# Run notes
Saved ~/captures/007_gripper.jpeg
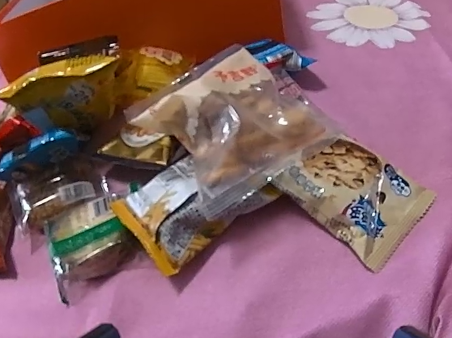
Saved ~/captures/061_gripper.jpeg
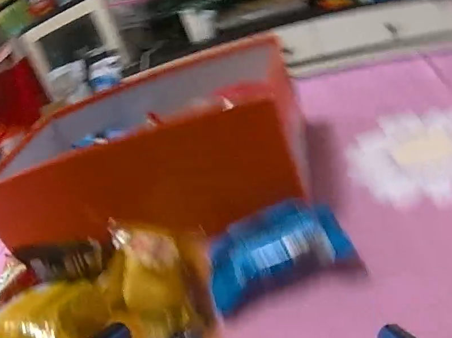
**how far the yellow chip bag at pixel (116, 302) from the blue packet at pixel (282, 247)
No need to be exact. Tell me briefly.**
Approximately 0.10 metres.

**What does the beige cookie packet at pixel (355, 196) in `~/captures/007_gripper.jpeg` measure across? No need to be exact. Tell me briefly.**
Around 0.07 metres across.

